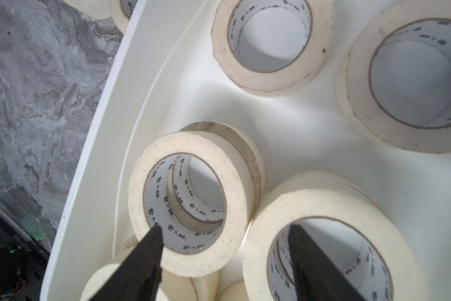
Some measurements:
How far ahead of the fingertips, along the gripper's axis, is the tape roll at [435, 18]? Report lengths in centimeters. Still 12.0 cm.
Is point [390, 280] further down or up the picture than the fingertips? In the picture, point [390, 280] appears further down.
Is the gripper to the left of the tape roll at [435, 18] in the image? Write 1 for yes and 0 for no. 1
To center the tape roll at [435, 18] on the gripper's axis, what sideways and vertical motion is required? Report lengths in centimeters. Move 16.4 cm right and 8.2 cm up.
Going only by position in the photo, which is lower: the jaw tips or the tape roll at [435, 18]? In the photo, the jaw tips appear lower than the tape roll at [435, 18].
